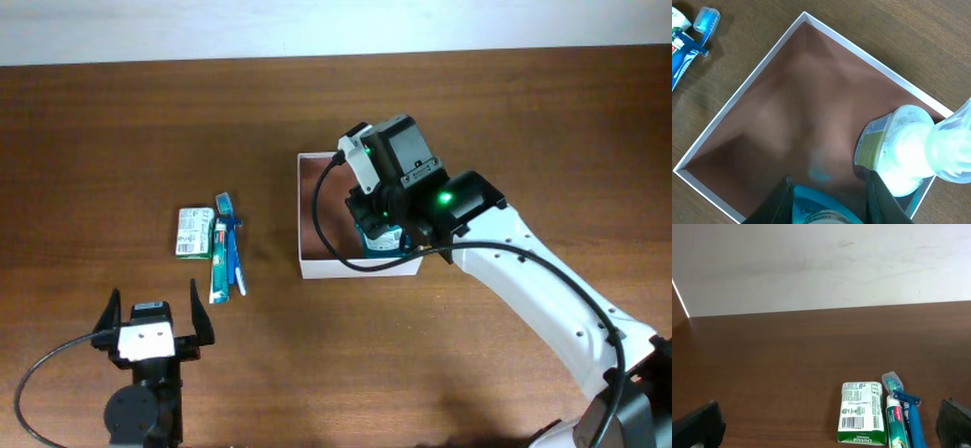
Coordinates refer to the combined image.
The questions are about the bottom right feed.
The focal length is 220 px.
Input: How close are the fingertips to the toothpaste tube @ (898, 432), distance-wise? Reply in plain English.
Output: The toothpaste tube @ (898, 432) sits 192 mm from the gripper's fingertips.
